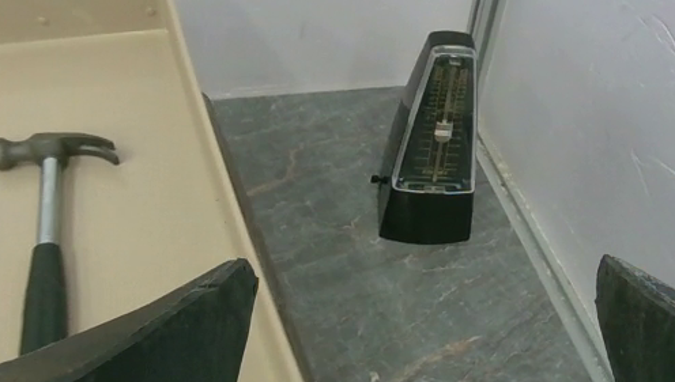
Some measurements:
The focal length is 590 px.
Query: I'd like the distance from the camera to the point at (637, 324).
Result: Approximately 112 millimeters.
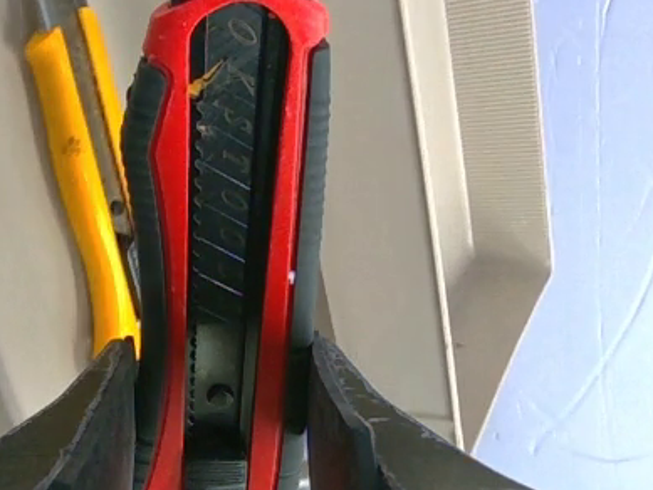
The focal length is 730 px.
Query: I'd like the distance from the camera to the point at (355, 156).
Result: Approximately 240 millimeters.
